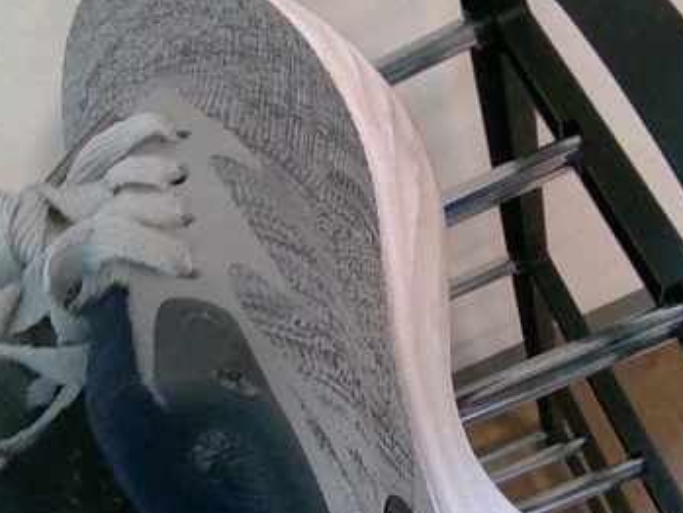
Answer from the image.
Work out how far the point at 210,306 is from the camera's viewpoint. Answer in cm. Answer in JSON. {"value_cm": 9.0}
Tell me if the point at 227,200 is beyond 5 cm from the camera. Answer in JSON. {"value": true}
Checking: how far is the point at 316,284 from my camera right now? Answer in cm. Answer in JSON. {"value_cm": 11.0}
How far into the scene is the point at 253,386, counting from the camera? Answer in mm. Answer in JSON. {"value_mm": 80}
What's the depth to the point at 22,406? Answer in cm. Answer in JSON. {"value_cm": 10.4}
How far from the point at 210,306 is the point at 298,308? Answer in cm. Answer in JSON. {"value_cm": 1.5}
